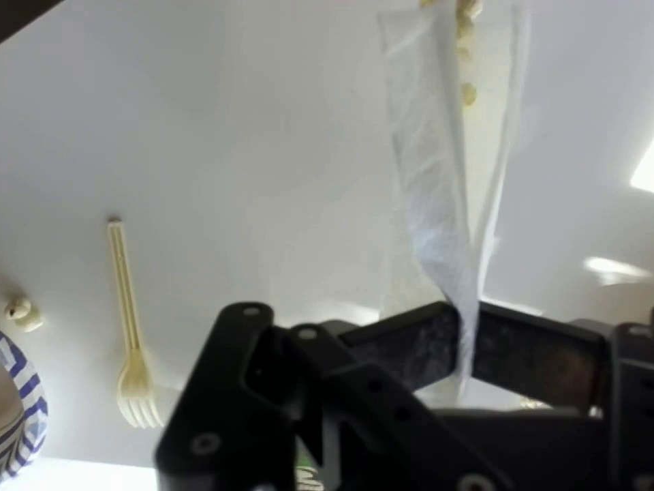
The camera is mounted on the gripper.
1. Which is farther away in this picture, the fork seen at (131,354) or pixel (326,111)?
the fork seen at (131,354)
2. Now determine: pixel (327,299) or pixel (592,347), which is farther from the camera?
pixel (327,299)
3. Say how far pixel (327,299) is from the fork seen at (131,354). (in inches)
roughly 5.4 in
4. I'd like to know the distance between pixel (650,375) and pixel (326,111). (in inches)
roughly 8.9 in
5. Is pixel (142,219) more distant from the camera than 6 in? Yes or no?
yes
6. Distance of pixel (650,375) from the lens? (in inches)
roughly 3.7 in
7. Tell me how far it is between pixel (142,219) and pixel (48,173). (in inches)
roughly 2.3 in
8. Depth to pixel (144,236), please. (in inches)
roughly 12.4 in
